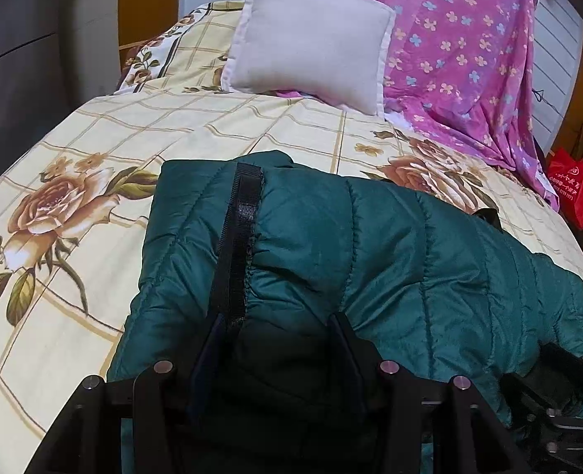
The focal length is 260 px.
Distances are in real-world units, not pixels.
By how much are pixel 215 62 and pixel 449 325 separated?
73.6cm

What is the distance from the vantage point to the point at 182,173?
161 millimetres

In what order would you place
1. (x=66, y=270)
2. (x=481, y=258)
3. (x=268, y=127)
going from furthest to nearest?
(x=268, y=127), (x=66, y=270), (x=481, y=258)

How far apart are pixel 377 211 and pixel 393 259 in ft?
0.091

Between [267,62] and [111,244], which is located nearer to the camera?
[111,244]

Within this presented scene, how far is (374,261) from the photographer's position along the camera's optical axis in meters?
0.123

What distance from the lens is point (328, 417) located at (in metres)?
0.084

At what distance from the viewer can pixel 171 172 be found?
16.3 cm

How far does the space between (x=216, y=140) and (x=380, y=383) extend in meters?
0.327

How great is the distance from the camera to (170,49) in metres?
0.538

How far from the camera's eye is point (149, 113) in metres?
0.378

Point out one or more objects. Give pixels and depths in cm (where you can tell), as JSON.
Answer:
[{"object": "dark green quilted jacket", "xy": [361, 244], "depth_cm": 12.5}, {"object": "white pillow", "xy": [311, 44], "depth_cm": 46.7}, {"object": "black fastening strip", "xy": [243, 232], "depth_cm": 11.8}, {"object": "red bag", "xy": [576, 185]}, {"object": "flowered bedsheet", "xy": [69, 306], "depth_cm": 13.3}, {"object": "purple flowered cloth", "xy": [464, 57]}]

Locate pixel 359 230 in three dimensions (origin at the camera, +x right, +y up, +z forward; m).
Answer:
(0.035, 0.003, 0.128)

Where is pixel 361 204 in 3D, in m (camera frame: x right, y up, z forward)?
(0.039, 0.018, 0.136)

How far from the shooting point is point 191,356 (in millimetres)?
72

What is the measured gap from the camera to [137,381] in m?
0.056

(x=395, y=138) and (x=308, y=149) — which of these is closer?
(x=308, y=149)

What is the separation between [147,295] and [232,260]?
0.046m
